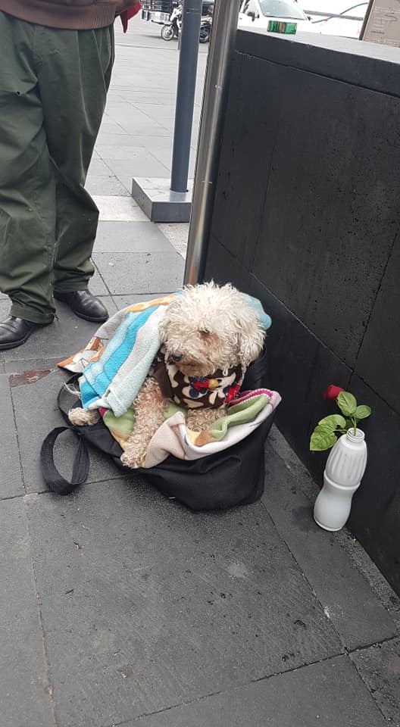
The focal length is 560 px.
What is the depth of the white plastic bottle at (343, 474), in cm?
203.5
